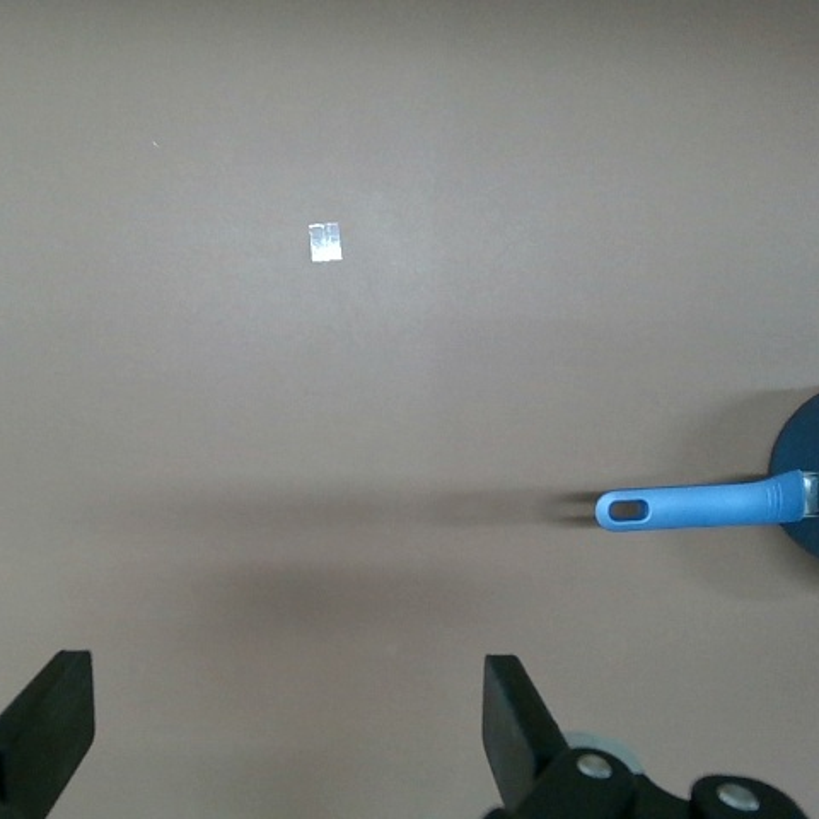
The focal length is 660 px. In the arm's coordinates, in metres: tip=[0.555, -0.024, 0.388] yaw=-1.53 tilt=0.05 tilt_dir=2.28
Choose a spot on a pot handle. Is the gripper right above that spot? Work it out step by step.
Pot handle: pixel (773, 499)
Going straight down, the gripper lands at: (339, 435)
Gap right in the image ≈ 0.310 m
Gap up in the image ≈ -0.038 m
Image right, in the arm's axes = (cos(yaw), sin(yaw)) = (cos(-1.53), sin(-1.53)) = (0.041, -0.999)
Image up, in the arm's axes = (-sin(yaw), cos(yaw)) = (0.999, 0.041)
Move = gap right · image right + gap up · image up = 0.310 · (0.041, -0.999) + (-0.038) · (0.999, 0.041) = (-0.025, -0.311) m
Goal = tip + move = (0.555, -0.024) + (-0.025, -0.311) = (0.530, -0.335) m
Distance to move = √((-0.025)² + (-0.311)²) = 0.312 m
Lined up (within 0.02 m)? 0.312 ≥ 0.02, so no
